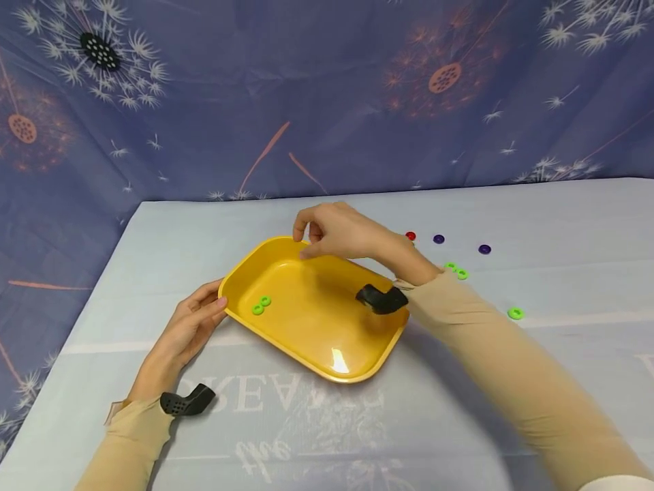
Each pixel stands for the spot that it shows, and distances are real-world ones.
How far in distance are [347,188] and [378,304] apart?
33.0 cm

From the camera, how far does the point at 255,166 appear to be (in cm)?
54.3

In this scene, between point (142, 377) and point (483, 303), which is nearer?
point (483, 303)

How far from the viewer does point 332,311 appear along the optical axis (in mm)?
469

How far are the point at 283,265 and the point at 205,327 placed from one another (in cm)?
15.9

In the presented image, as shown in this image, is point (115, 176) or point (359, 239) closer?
point (359, 239)

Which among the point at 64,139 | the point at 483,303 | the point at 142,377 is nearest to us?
the point at 483,303

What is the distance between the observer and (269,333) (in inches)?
17.52

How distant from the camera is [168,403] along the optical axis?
0.353 meters

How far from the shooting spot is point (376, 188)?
2.074 ft

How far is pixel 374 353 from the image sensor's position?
0.423 metres

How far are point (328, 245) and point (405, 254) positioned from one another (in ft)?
0.262

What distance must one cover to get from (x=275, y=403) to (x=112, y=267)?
389mm

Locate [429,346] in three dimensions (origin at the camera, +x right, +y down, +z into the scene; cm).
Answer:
(13.5, 14.9, 43.3)

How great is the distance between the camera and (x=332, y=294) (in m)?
0.488

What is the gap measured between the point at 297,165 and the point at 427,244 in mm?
266

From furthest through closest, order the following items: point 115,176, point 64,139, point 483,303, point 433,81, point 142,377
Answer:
point 115,176
point 64,139
point 433,81
point 142,377
point 483,303

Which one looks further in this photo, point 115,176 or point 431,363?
point 115,176

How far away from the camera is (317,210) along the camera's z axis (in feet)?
1.167

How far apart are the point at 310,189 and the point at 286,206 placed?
0.251 feet

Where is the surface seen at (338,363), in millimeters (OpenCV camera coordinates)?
(14, 168, 409)

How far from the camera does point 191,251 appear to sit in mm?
570

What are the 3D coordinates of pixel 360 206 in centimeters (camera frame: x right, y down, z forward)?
(6.4, -8.5, 62.2)
